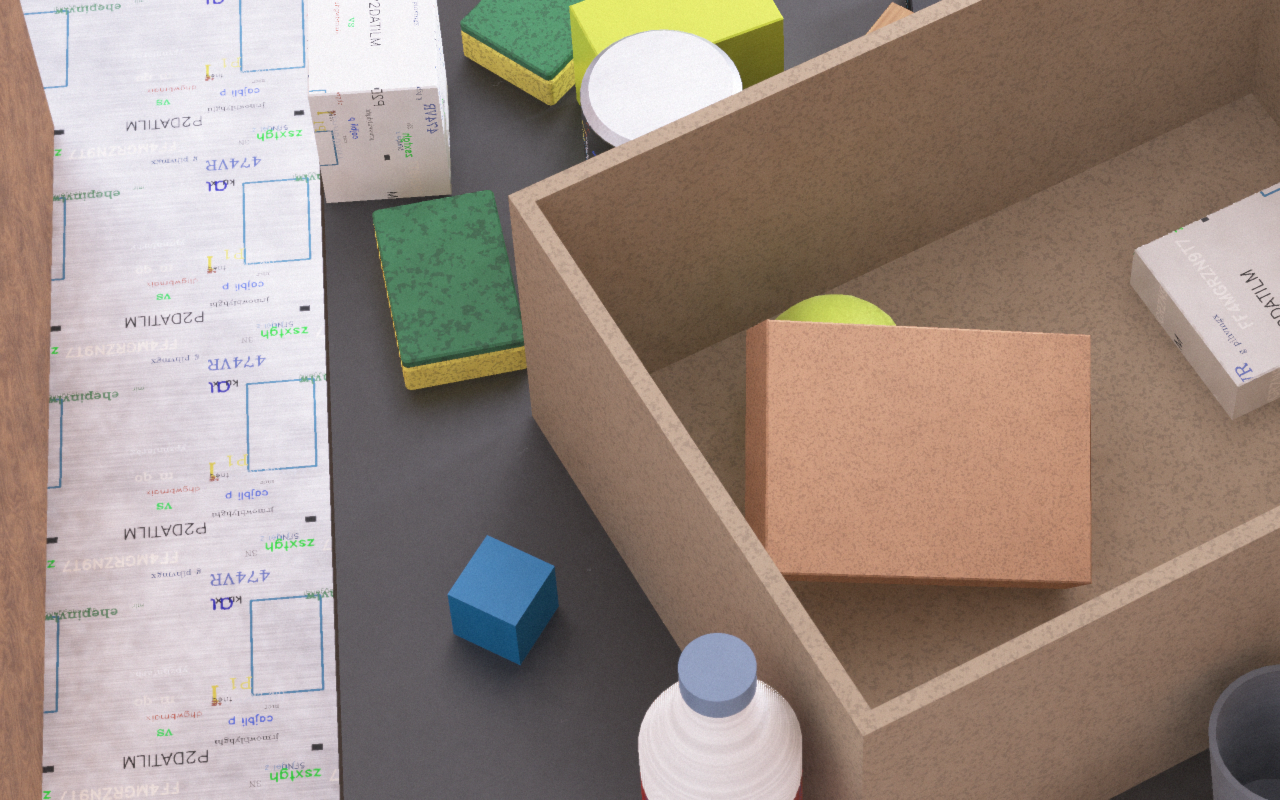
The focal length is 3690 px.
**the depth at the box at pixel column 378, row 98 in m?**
1.72 metres

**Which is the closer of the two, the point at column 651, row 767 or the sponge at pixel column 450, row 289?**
The point at column 651, row 767

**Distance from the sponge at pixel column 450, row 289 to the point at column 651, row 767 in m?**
0.35 metres

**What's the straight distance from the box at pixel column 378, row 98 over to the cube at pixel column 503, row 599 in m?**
0.26 metres

